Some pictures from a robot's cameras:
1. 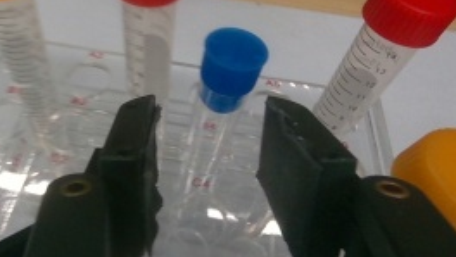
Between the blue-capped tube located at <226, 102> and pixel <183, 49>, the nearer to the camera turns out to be the blue-capped tube located at <226, 102>.
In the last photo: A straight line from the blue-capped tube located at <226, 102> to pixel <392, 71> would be 0.053 meters long.
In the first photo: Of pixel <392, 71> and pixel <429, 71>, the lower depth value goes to pixel <392, 71>.
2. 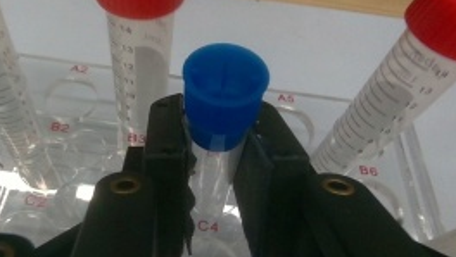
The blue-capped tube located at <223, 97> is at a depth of 0.074 meters.
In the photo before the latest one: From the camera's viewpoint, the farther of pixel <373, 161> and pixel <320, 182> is pixel <373, 161>.
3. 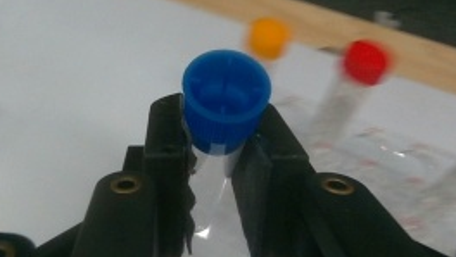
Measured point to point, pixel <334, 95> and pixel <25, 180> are 0.204 meters apart.
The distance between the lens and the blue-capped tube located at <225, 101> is 0.081 meters.
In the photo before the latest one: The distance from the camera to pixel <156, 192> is 0.070 meters.
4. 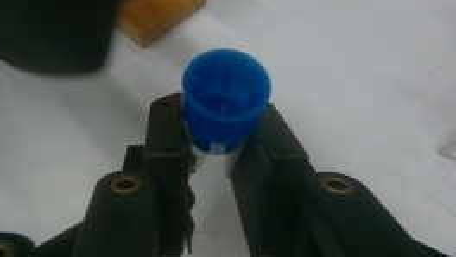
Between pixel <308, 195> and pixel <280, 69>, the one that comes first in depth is pixel <308, 195>.
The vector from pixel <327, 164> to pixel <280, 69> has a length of 0.074 meters.
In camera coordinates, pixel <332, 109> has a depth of 0.252 meters.
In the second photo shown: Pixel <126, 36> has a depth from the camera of 0.086 meters.
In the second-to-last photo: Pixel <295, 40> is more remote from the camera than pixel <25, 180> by 0.159 meters.
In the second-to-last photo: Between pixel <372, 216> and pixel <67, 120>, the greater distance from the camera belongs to pixel <67, 120>.
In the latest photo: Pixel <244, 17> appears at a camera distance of 0.291 meters.
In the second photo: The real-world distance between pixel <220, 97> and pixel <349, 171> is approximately 0.070 meters.
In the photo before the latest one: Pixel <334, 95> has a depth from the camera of 0.197 meters.
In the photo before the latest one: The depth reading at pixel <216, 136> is 0.082 meters.
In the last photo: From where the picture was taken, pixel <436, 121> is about 0.253 meters away.
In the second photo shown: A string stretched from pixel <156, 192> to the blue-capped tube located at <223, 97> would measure 0.022 meters.
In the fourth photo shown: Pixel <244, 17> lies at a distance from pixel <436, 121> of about 0.146 meters.
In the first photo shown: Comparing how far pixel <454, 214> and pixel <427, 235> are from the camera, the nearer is pixel <427, 235>.
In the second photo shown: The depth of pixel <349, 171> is 0.127 meters.
